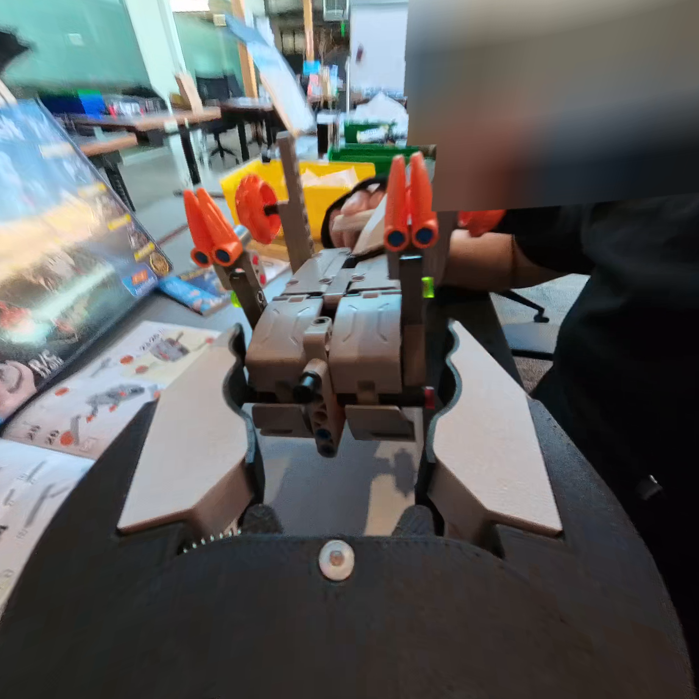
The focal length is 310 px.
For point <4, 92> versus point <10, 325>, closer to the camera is point <10, 325>.
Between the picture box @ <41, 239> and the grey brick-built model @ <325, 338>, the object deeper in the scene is the picture box.
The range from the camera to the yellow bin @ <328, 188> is 55 cm.
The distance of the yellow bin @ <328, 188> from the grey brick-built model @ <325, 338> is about 54 cm.
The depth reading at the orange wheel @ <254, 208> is 16 cm.
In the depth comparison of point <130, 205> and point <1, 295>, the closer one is point <1, 295>.
